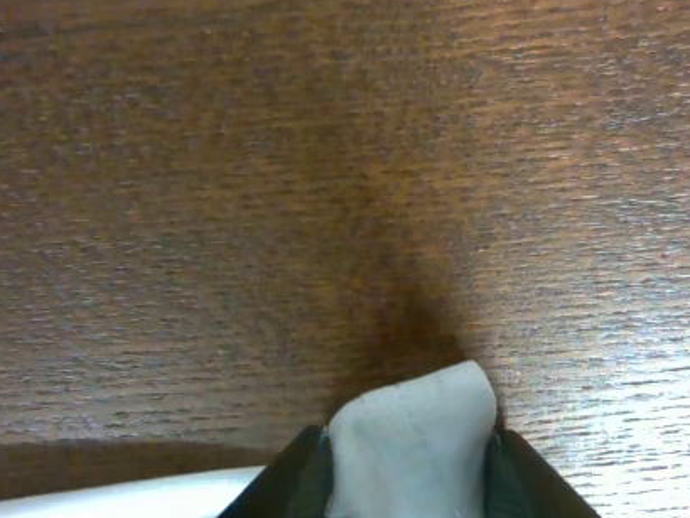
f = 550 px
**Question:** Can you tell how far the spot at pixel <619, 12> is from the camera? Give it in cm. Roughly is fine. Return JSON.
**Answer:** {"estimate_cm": 8}

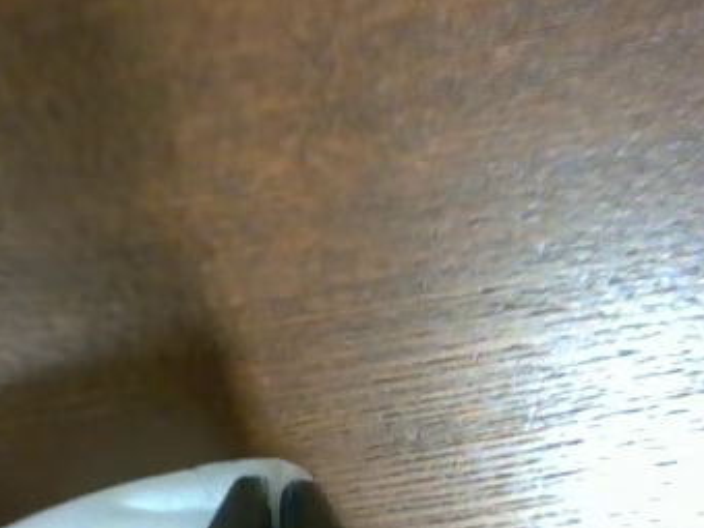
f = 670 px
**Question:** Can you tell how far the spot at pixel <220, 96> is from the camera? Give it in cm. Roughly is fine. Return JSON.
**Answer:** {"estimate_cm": 10}

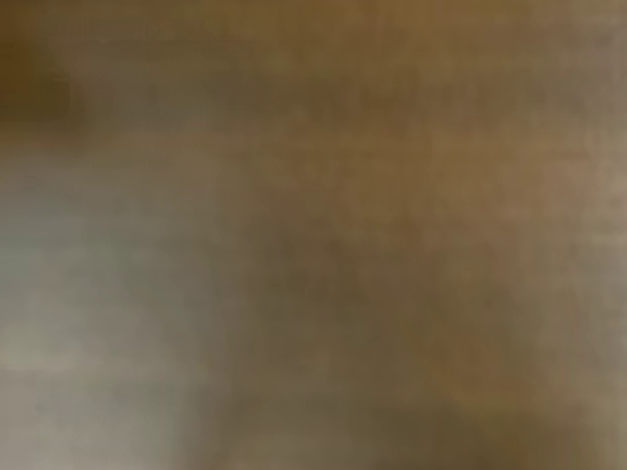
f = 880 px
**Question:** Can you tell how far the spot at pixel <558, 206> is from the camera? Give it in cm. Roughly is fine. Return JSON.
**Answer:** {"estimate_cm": 28}

